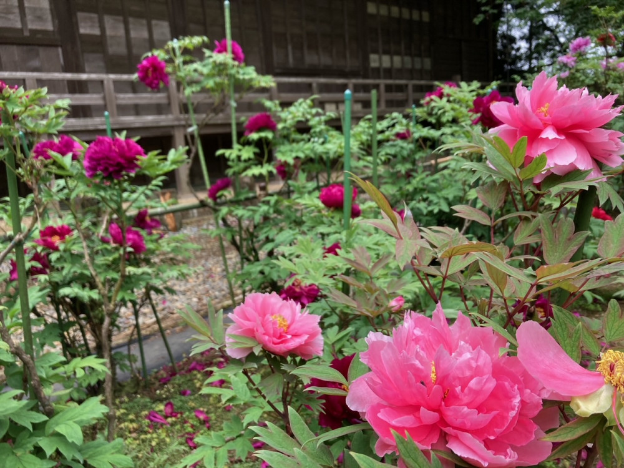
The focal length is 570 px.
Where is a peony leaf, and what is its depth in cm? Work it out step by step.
Pixel: (574, 429)
Edges: (542, 440), (602, 417)
Size in the image = √((602 - 542)² + (440 - 417)²) = 64 px
Actual size ≈ 7.4 cm
Distance from the camera = focal length · actual size / size in the image = 570 · 7.4 / 64 = 65.9 cm
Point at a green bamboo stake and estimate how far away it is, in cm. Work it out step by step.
Pixel: (347, 160)
Edges: (345, 230), (347, 89)
Size in the image = √((347 - 345)² + (230 - 89)²) = 141 px
Actual size ≈ 38.4 cm
Distance from the camera = focal length · actual size / size in the image = 570 · 38.4 / 141 = 155.2 cm
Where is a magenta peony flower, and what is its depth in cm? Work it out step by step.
Pixel: (274, 327)
Edges: (229, 316), (321, 335)
Size in the image = √((321 - 229)² + (335 - 316)²) = 94 px
Actual size ≈ 15.8 cm
Distance from the camera = focal length · actual size / size in the image = 570 · 15.8 / 94 = 95.8 cm
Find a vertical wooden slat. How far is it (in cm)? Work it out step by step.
Pixel: (110, 97)
Edges: (107, 77), (113, 118)
Size in the image = √((113 - 107)² + (118 - 77)²) = 41 px
Actual size ≈ 32.8 cm
Distance from the camera = focal length · actual size / size in the image = 570 · 32.8 / 41 = 456.0 cm
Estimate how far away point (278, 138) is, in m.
2.549
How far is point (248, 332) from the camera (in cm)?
95.1
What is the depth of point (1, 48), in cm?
428.2
